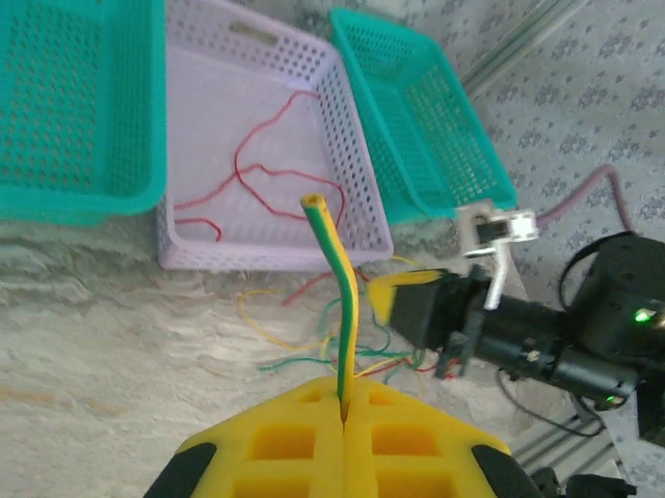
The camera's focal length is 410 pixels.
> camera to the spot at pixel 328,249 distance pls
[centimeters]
7.2 centimeters
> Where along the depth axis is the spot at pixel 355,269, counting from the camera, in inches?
21.5 inches
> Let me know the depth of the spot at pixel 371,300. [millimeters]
351 millimeters
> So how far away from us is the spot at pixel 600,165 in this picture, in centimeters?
72.9 centimeters
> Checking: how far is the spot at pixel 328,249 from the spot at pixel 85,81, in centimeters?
48.7 centimeters
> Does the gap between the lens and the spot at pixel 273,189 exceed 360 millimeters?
yes
